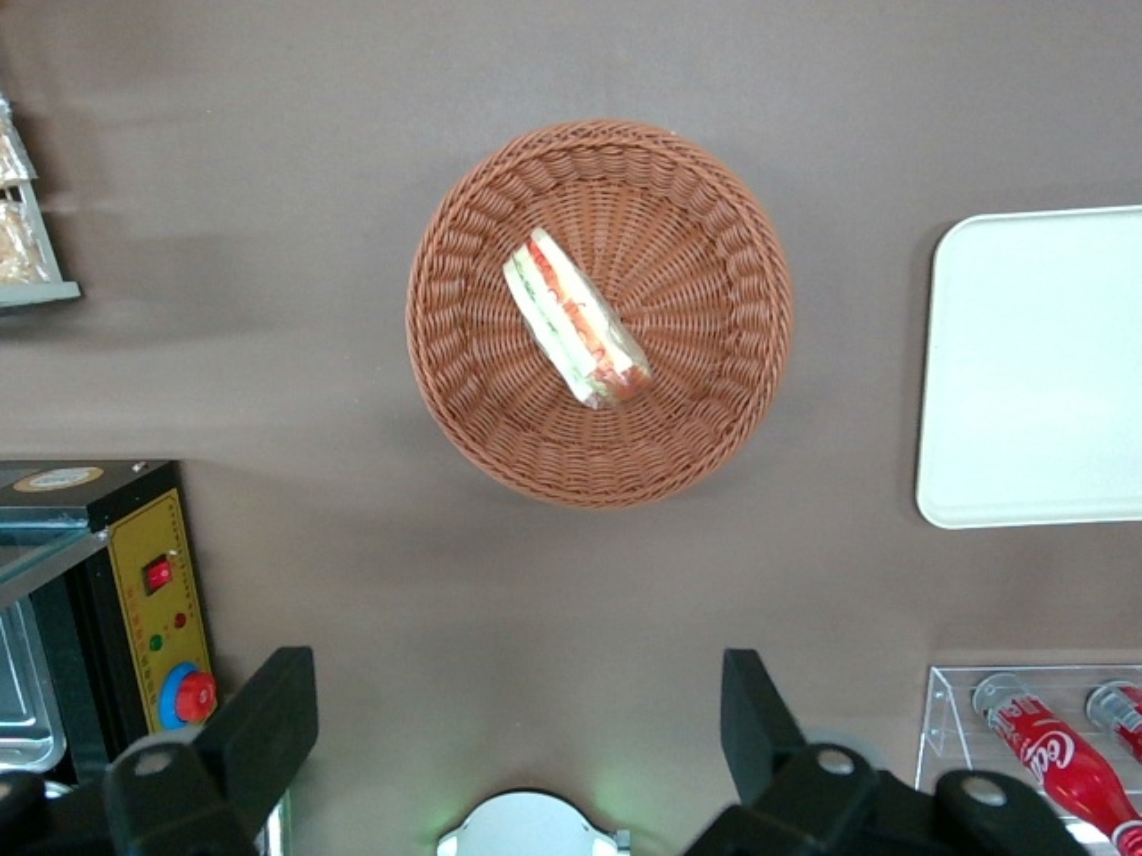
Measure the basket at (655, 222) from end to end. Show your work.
True span ≈ 29.4 cm
Opposite edges: (599, 120), (599, 507)
Span in the image = 507 − 120 = 387 px
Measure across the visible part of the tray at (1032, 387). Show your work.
True span ≈ 26.5 cm
Opposite edges: (1029, 214), (1029, 523)
Span in the image = 523 − 214 = 309 px
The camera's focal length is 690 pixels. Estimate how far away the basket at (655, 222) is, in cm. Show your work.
Depth = focal length × true span / span in the image = 690 × 29.4 / 387 = 52.4 cm
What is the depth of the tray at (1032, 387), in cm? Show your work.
Depth = focal length × true span / span in the image = 690 × 26.5 / 309 = 59.2 cm
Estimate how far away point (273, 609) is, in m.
0.667
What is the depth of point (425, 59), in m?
0.533
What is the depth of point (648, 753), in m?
0.697
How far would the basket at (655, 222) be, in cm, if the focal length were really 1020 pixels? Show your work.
Depth = focal length × true span / span in the image = 1020 × 29.4 / 387 = 77.5 cm
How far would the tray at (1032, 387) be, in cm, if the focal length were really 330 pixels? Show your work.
Depth = focal length × true span / span in the image = 330 × 26.5 / 309 = 28.3 cm
